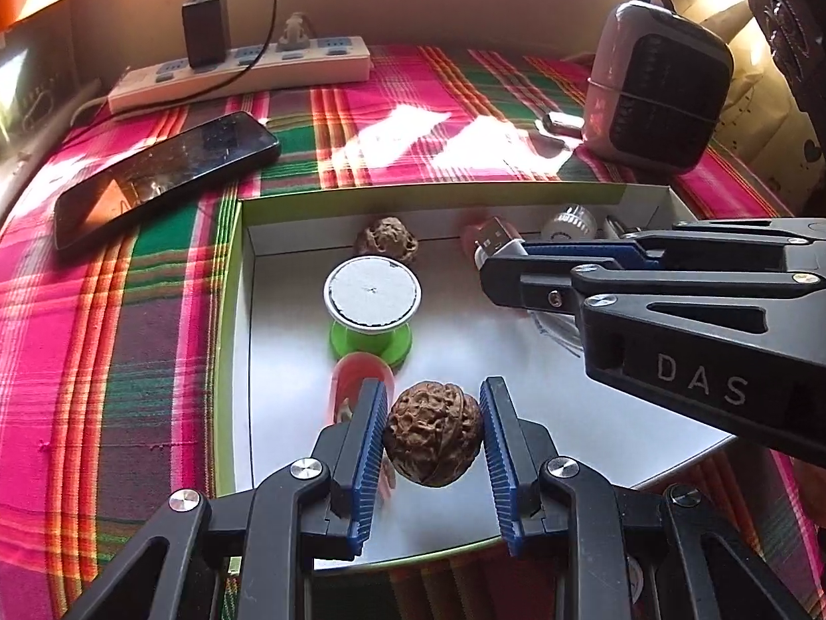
Q1. What's the distance to the dark phone located at (164, 174) from the camera position?
A: 20.6 centimetres B: 14.5 centimetres C: 10.3 centimetres D: 7.2 centimetres
A1. A

Q2. What's the distance to the walnut located at (433, 435) from the camera position?
A: 10.1 centimetres B: 15.4 centimetres
A2. A

Q3. Jaw opening for the walnut located at (433, 435)?
A: 0.9 centimetres B: 1.5 centimetres C: 2.6 centimetres D: 4.6 centimetres
A3. C

Q4. Roughly how far is the dark phone located at (164, 174) from the walnut located at (433, 435) in the actual scene?
A: 46.3 centimetres B: 22.3 centimetres
A4. B

